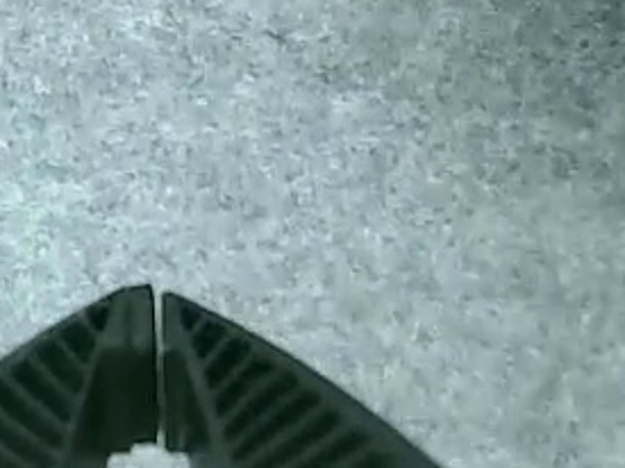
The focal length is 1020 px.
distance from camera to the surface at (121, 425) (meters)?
0.123
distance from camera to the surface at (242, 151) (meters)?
0.228
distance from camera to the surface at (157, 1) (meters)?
0.224
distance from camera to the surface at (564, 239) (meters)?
0.222
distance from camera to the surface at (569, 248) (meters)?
0.223
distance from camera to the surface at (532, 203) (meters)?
0.221
